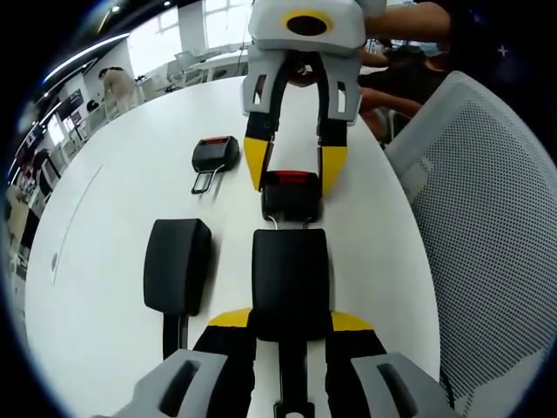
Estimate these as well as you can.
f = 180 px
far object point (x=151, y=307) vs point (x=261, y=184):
point (x=261, y=184)
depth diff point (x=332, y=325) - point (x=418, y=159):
-11.2 cm
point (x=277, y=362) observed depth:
10.6 cm
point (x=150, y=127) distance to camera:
29.9 cm
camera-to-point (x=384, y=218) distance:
17.1 cm
